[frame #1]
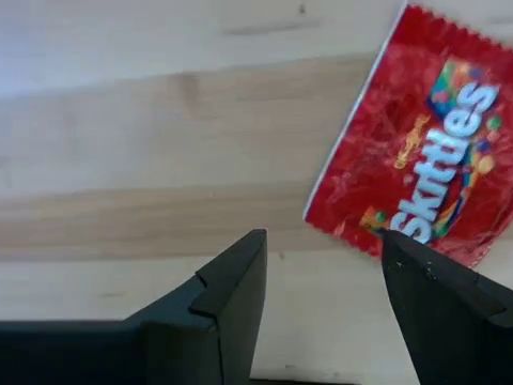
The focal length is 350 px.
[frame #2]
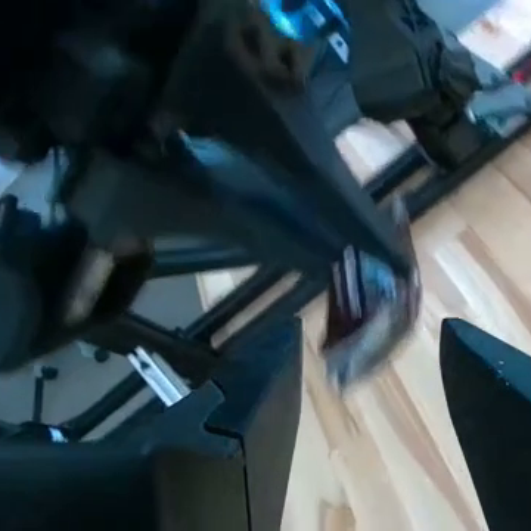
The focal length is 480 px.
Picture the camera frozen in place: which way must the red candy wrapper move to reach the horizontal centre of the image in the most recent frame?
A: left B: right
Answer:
A
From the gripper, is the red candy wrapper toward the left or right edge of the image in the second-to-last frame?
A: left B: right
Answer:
B
